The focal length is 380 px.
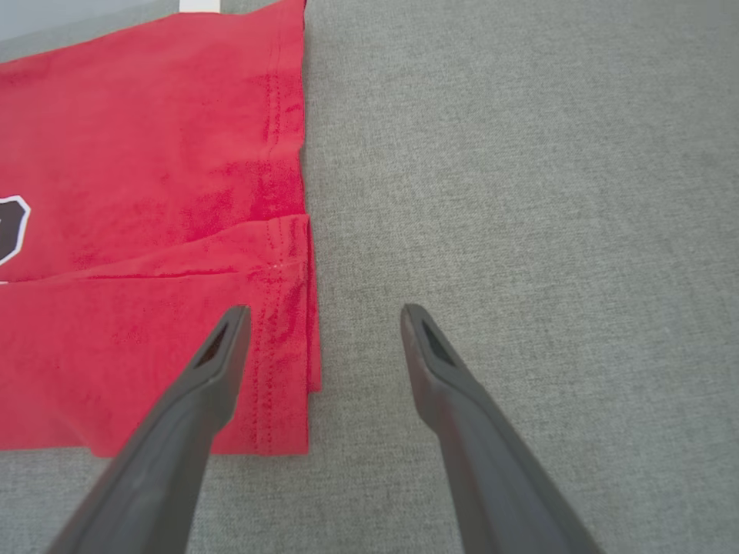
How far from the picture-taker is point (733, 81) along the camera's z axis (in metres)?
0.202

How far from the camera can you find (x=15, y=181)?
0.173 meters

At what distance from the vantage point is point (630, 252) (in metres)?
0.158

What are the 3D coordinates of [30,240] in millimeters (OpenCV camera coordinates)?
(-157, -17, 158)

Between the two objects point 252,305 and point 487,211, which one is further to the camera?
point 487,211

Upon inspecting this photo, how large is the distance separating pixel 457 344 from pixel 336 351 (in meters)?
0.045

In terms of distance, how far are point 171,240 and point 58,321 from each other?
0.053 m

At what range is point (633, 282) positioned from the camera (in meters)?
0.153

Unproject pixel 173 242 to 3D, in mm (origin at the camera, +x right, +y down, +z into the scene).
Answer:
(-84, -15, 155)

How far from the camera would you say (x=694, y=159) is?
0.178 m

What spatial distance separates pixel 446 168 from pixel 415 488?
0.426 ft

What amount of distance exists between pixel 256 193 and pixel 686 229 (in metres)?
0.181

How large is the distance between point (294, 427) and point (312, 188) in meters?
0.100

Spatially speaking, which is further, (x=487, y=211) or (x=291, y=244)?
(x=487, y=211)

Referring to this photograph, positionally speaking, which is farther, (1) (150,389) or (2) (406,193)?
(2) (406,193)

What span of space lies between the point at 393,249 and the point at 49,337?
0.140 metres

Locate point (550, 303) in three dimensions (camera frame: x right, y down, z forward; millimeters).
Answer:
(68, 10, 149)

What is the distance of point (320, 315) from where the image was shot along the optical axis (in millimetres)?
147

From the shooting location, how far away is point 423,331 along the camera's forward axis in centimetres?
9.7

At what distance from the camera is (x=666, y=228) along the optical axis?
0.163m

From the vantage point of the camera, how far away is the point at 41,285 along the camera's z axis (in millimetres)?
141
